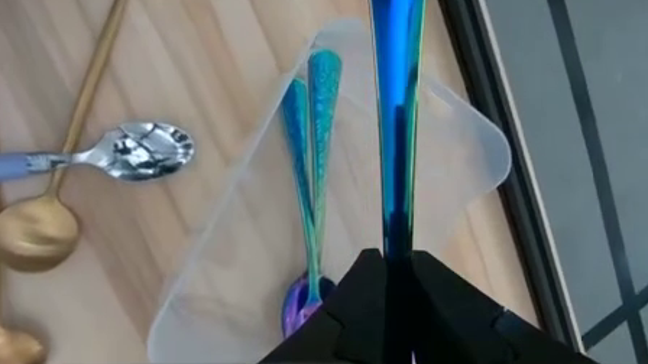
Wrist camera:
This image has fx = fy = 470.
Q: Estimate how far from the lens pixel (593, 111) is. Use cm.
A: 153.8 centimetres
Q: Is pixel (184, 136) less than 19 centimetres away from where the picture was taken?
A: no
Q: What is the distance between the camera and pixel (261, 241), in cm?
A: 30.8 centimetres
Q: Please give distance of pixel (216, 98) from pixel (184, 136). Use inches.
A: 1.3 inches
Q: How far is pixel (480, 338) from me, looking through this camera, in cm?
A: 6.5 centimetres
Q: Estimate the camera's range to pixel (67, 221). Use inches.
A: 10.3 inches
